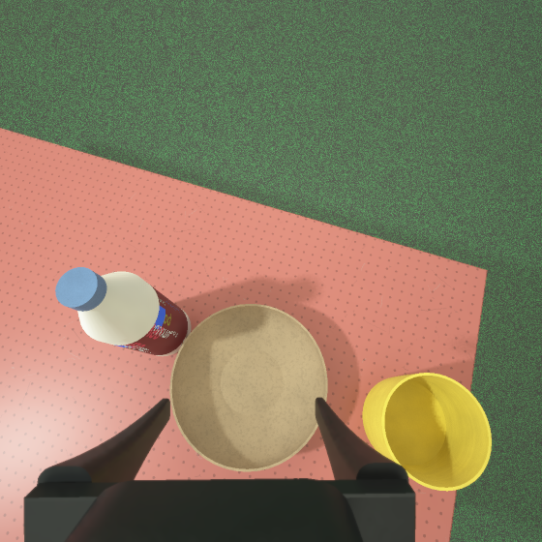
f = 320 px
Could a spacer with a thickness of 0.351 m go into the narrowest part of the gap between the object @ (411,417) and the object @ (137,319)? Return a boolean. false
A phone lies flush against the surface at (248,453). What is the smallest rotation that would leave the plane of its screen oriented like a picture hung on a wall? 47°
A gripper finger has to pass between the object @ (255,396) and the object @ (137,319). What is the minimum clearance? 0.011 m
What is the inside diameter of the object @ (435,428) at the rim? 0.090 m
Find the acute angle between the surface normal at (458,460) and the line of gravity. 89°
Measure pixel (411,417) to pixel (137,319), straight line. 0.306 m
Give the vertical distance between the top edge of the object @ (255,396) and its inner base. 0.041 m
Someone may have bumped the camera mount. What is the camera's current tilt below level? 70°
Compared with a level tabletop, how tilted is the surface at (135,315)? 63°
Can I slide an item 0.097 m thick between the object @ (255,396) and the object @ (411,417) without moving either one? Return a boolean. false
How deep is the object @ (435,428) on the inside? 0.075 m
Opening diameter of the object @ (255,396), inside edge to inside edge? 0.162 m
